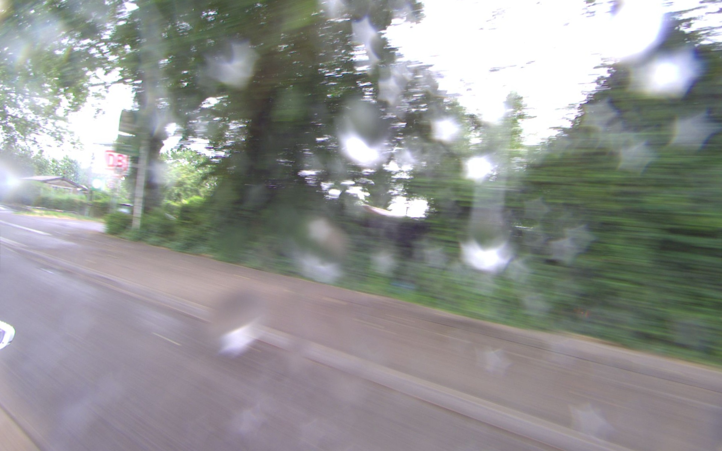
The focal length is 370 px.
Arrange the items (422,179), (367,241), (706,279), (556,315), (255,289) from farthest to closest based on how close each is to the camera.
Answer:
(367,241) → (422,179) → (255,289) → (556,315) → (706,279)

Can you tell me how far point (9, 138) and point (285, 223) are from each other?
4136 centimetres

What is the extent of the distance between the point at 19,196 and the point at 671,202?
162ft

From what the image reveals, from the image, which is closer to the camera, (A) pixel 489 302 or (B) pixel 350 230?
(A) pixel 489 302

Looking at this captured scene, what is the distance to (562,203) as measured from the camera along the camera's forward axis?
270 inches

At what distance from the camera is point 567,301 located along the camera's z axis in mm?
6931

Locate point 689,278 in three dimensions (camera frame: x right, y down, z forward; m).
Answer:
(5.45, 0.69, 6.19)

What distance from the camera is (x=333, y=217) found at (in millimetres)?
11034

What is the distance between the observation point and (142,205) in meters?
16.2

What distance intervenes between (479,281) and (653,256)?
9.56ft

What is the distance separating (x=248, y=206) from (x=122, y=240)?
6.73 meters

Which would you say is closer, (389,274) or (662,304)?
(662,304)

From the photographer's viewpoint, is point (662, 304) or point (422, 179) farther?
point (422, 179)

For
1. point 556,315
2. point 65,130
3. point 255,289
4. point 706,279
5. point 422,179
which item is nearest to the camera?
point 706,279

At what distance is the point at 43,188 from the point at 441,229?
40818 millimetres

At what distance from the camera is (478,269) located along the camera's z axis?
7615 millimetres

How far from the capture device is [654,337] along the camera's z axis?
689 cm

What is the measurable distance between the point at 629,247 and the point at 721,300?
1.53 metres

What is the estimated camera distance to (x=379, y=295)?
9.03 m

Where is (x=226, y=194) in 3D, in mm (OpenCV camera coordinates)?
(-4451, -1287, 12104)

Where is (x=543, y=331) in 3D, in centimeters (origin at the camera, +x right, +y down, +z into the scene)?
(344, 176, 706)

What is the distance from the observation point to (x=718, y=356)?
5963 mm

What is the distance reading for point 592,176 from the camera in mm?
6927
